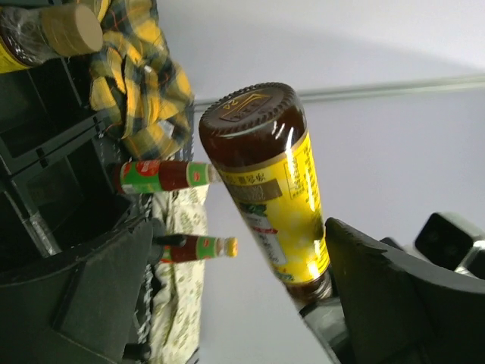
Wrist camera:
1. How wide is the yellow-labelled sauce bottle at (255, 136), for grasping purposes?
Looks like 3.8 cm.
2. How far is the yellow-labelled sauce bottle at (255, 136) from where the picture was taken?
I'd say 10.4 cm.
